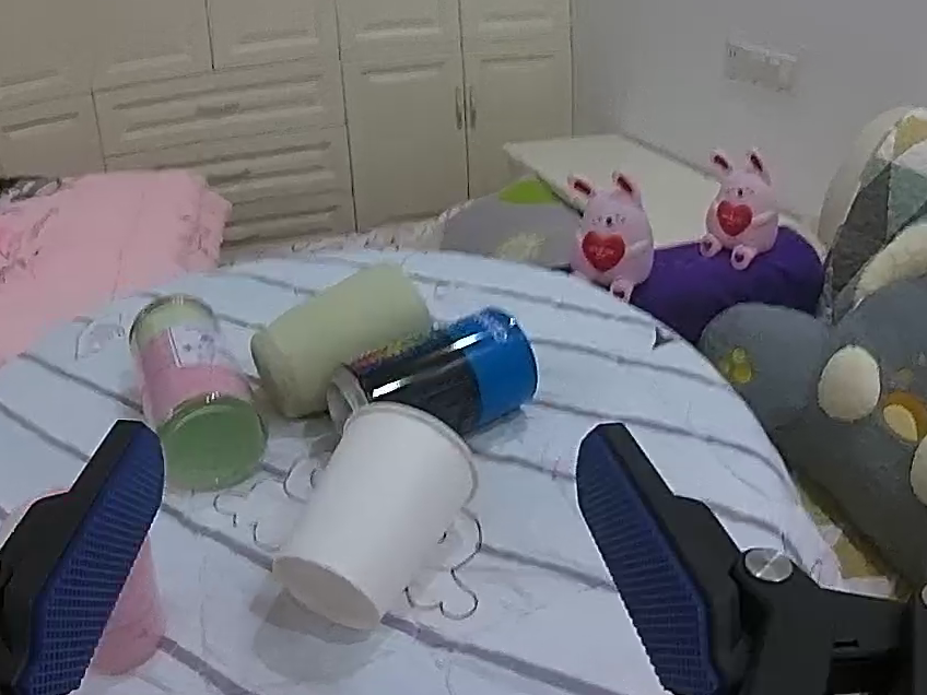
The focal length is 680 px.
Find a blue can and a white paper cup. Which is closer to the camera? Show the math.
Blue can: pixel (466, 375), depth: about 36.5 cm
White paper cup: pixel (399, 478), depth: about 27.8 cm
Compare the depths: 27.8 < 36.5
Answer: white paper cup
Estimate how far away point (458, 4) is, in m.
2.035
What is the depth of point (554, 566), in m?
0.285
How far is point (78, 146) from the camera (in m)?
1.981
